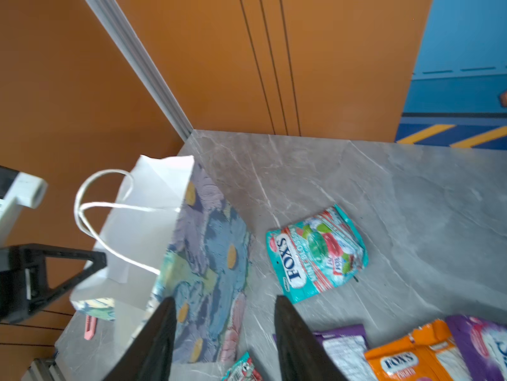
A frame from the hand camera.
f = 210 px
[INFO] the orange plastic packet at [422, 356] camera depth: 27.3 centimetres
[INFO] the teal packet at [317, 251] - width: 16.2 centimetres
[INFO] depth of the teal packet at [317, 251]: 38.5 centimetres
